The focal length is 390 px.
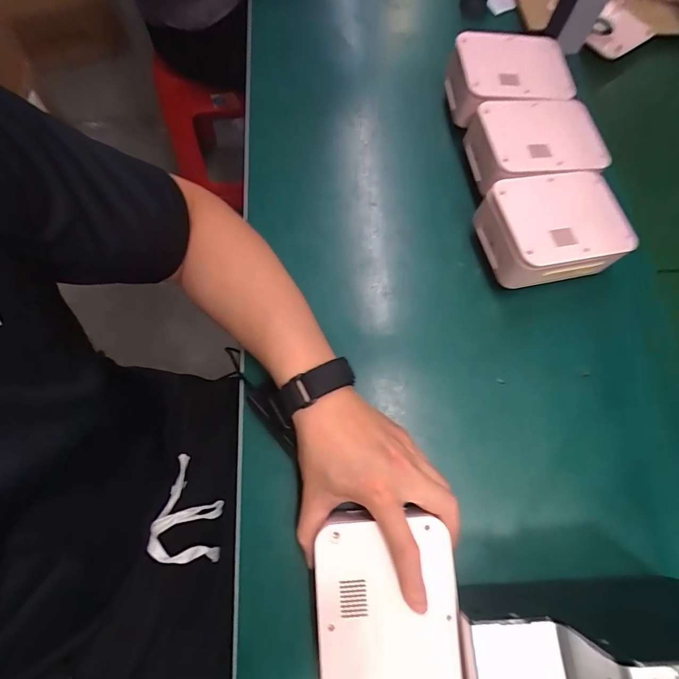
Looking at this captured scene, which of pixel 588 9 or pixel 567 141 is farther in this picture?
pixel 588 9

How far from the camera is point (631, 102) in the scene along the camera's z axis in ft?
1.860

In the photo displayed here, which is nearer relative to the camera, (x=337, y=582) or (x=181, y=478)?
(x=337, y=582)

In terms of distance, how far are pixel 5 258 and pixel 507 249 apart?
383mm

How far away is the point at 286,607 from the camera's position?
0.343m

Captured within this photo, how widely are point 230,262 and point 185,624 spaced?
14.91 inches

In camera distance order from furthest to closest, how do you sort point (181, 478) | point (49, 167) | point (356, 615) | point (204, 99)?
point (204, 99) → point (181, 478) → point (356, 615) → point (49, 167)

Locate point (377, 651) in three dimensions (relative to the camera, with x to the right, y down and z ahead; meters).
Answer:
(0.026, 0.216, 0.268)

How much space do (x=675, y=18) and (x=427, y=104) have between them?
0.388 meters

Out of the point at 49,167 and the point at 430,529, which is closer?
the point at 49,167

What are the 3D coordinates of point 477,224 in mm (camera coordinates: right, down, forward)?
(145, -121, 408)

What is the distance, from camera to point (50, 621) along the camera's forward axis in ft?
1.042

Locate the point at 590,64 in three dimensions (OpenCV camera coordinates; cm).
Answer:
(33.2, -36.4, 51.1)

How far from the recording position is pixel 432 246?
0.416 metres

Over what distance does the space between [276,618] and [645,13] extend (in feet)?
2.869

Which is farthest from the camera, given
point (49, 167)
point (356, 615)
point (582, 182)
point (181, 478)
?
point (181, 478)

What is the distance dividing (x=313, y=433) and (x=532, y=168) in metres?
0.341

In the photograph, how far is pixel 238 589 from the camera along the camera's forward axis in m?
0.351

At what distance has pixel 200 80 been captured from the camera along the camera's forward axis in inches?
33.67

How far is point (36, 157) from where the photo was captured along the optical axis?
22.6 centimetres

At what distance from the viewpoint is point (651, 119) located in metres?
0.596

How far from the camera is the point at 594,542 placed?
33.6cm

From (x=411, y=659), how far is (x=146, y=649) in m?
0.293
